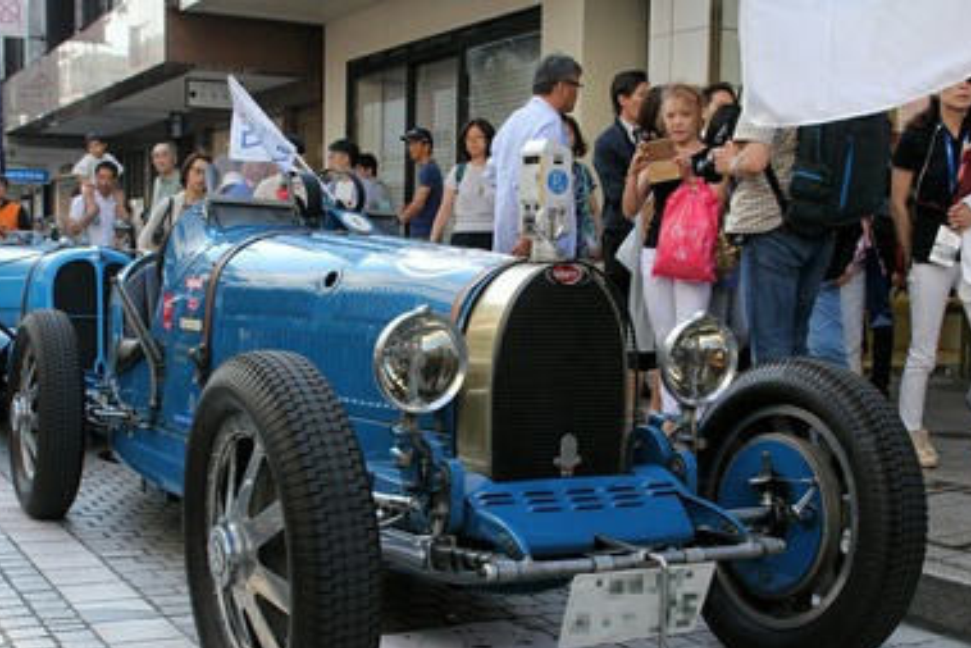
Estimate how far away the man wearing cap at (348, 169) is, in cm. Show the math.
Opposite edges: (342, 137), (355, 210)
Actual size ≈ 33.2 cm
Size in pixels = √((355 − 342)² + (210 − 137)²) = 74 px
Focal length ≈ 1270 px
Depth = focal length × actual size ÷ size in pixels = 1270 × 33.2 ÷ 74 = 569.8 cm
